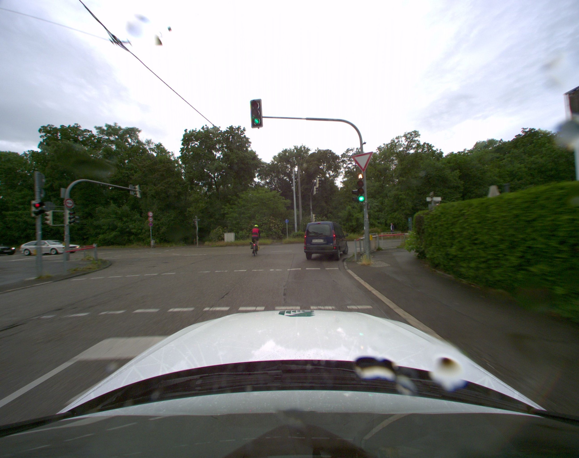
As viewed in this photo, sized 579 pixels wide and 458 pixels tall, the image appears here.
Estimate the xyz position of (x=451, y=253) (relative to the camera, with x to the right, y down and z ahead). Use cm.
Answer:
(406, 65, 556)

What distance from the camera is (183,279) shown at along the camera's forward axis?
6.97m

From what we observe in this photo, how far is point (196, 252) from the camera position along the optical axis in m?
16.5

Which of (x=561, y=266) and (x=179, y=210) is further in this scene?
(x=179, y=210)

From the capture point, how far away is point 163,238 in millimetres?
31791

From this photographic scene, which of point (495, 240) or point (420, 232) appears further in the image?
point (420, 232)

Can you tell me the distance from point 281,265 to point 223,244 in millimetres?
17352

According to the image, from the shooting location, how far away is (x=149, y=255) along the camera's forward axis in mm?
15762

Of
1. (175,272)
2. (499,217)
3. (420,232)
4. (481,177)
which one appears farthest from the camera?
(481,177)

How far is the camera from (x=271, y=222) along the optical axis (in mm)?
30688

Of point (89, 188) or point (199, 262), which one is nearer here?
point (199, 262)

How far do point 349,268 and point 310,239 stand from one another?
2.73 metres

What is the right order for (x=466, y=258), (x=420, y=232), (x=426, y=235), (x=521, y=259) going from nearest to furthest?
1. (x=521, y=259)
2. (x=466, y=258)
3. (x=426, y=235)
4. (x=420, y=232)

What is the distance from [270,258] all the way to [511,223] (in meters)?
9.11

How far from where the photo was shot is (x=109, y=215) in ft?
97.2

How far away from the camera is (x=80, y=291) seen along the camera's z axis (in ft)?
20.3

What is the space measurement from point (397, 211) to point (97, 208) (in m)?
42.6

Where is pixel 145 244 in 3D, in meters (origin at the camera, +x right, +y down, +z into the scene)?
(-20.52, 2.31, 30.04)

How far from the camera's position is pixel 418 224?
7.74 metres

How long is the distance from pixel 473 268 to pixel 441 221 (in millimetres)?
1341

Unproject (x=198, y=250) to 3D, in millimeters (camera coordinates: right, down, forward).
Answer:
(-8148, 1877, 18479)

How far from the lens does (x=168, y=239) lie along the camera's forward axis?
30962mm

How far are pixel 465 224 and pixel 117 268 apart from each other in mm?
13881
